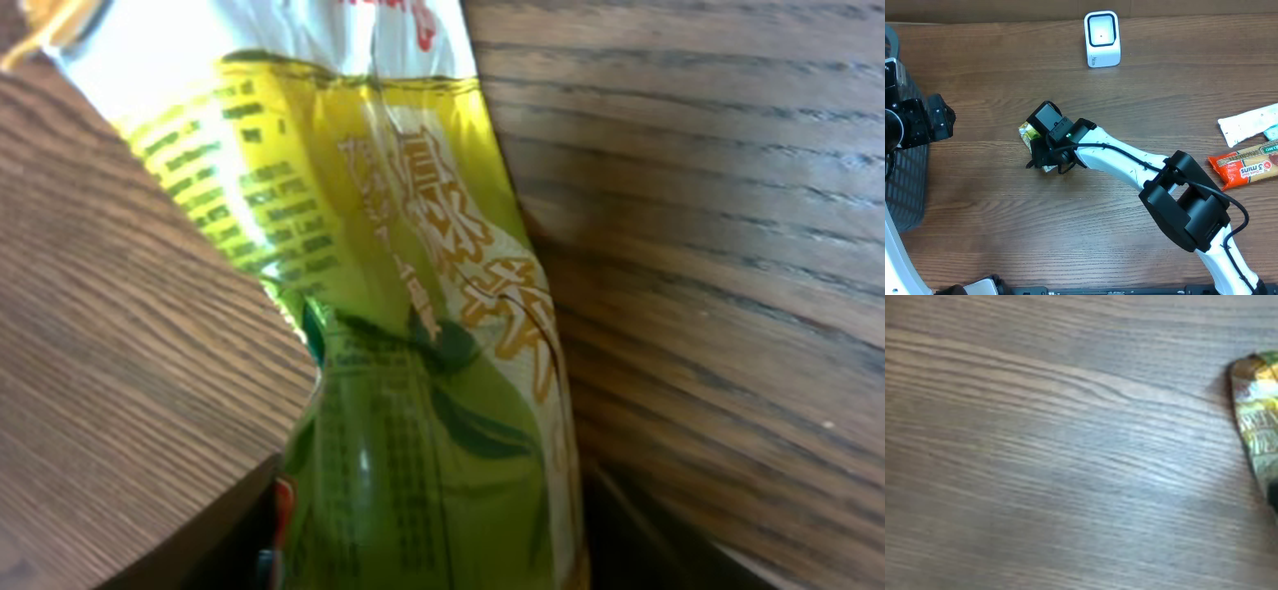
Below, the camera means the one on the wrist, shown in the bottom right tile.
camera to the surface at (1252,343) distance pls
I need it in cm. 43.1cm
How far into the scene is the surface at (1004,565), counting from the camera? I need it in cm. 41.7cm
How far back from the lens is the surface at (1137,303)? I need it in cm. 42.8cm
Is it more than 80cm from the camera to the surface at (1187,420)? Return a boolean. false
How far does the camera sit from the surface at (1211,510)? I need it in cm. 42.4cm
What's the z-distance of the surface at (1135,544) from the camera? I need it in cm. 42.1cm
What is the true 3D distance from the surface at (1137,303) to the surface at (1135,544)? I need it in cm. 16.5cm
